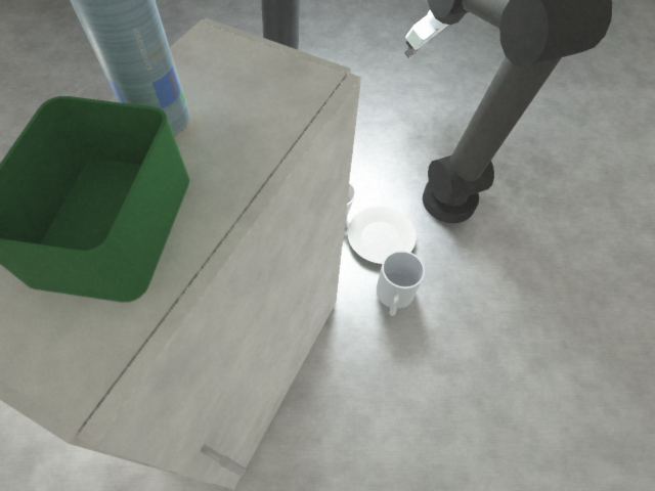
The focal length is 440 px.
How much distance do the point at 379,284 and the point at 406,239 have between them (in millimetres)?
151

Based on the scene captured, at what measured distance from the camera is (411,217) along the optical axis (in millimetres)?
1041

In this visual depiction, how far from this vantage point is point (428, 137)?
3.856 feet

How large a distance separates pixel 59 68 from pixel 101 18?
3.996ft

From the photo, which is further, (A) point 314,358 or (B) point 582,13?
(A) point 314,358

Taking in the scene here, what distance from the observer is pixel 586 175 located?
3.683ft

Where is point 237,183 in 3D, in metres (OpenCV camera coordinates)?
(-0.075, -0.052, 0.373)

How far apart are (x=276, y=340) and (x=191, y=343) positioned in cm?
25.3

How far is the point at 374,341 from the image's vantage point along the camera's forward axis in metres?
0.88

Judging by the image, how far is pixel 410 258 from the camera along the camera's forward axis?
0.89 metres

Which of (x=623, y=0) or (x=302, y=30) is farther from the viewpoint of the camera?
(x=623, y=0)

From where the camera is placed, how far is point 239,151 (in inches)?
15.39

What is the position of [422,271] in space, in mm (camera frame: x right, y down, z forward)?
(184, 51, 866)

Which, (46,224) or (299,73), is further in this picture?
(299,73)

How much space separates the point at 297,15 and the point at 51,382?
2.746ft

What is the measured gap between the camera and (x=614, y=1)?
1.53 meters

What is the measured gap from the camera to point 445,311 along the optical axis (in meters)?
0.92
